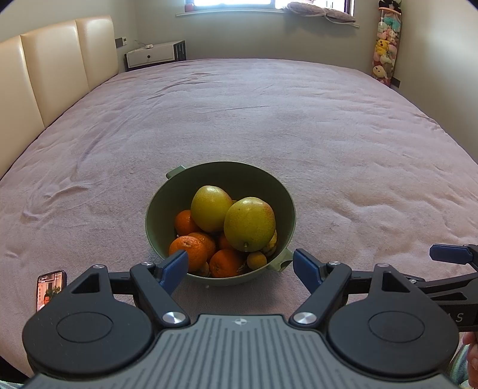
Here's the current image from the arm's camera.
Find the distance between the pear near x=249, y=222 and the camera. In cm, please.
25.2 centimeters.
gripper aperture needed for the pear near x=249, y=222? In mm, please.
61 millimeters.
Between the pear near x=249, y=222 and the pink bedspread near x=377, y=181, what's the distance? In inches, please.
13.5 inches.
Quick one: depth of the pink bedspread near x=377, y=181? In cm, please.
42.3 centimeters.
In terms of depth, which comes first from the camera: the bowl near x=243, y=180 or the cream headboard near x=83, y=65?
The bowl.
